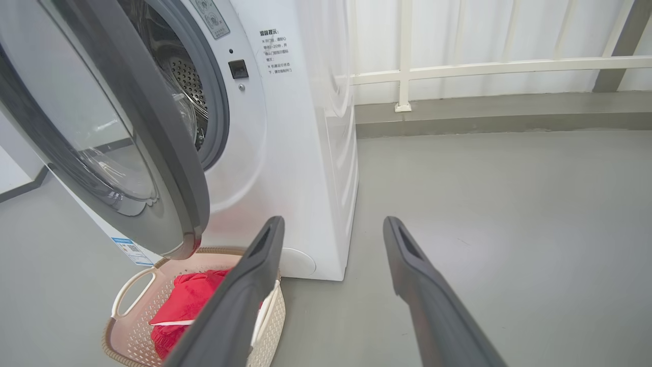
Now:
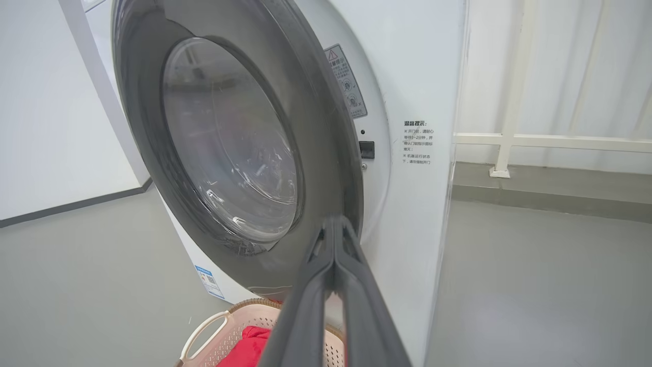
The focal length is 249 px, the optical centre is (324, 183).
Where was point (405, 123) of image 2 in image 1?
[261, 33]
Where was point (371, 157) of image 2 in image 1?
[245, 76]
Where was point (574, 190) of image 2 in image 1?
[462, 113]
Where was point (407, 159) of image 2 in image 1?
[272, 69]
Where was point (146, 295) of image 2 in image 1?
[69, 284]
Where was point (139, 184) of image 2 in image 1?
[31, 179]
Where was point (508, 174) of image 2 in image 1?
[410, 107]
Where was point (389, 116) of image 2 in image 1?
[245, 29]
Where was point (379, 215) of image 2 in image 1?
[266, 132]
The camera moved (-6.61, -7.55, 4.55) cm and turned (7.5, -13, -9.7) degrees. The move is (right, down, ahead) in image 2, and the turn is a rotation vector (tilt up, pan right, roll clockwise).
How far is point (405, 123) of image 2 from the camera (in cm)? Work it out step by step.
In image 1: (261, 33)
Lens distortion: small
Without the rotation = (261, 33) rotated by (-7.5, 13, 9.7) degrees = (342, 74)
Disparity in x = 342 − 405 = -63 px
Pixels from centre = 342 − 324 = 18 px
Depth = (focal length × move right − pixels from centre × move ahead) ÷ disparity = (249 × (-6.61) − 18 × 4.55) ÷ (-63) = (-1645.89 − 81.9) ÷ (-63) = -1727.79 ÷ (-63) = 27.4 cm
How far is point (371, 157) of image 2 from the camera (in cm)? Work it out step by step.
In image 1: (245, 76)
Lens distortion: small
Without the rotation = (245, 76) rotated by (-7.5, 13, 9.7) degrees = (321, 110)
Disparity in x = 321 − 371 = -50 px
Pixels from centre = 321 − 324 = -3 px
Depth = (focal length × move right − pixels from centre × move ahead) ÷ disparity = (249 × (-6.61) − (-3) × 4.55) ÷ (-50) = (-1645.89 − (-13.65)) ÷ (-50) = -1632.24 ÷ (-50) = 32.6 cm
